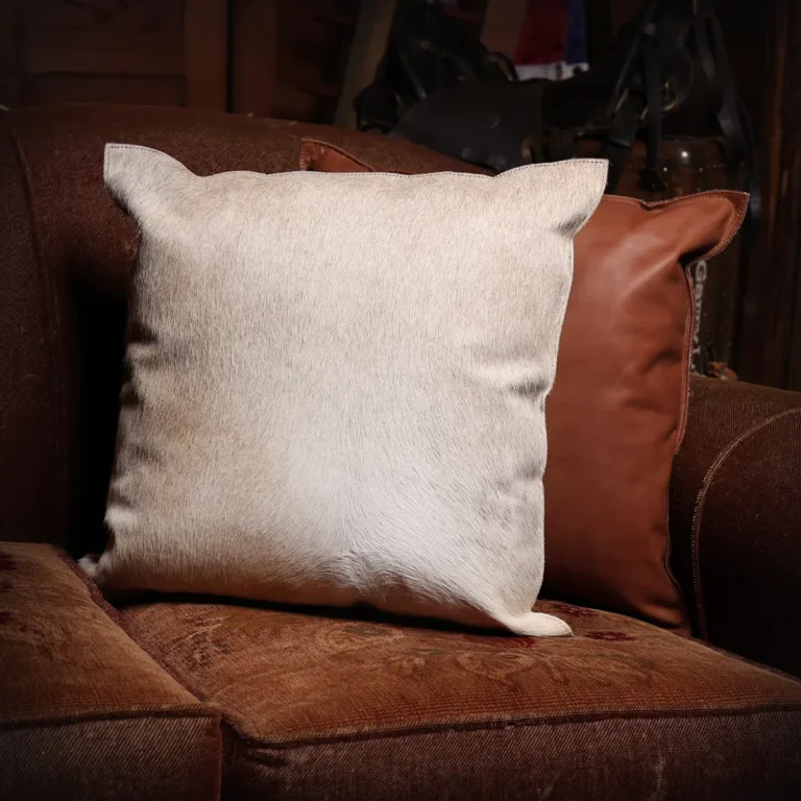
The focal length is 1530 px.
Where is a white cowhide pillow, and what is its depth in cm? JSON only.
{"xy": [343, 383], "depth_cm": 139.5}
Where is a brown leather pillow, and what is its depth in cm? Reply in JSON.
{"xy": [617, 394], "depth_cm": 153.5}
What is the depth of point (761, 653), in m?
1.497
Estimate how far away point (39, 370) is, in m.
1.661
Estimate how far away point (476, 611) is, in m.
1.385
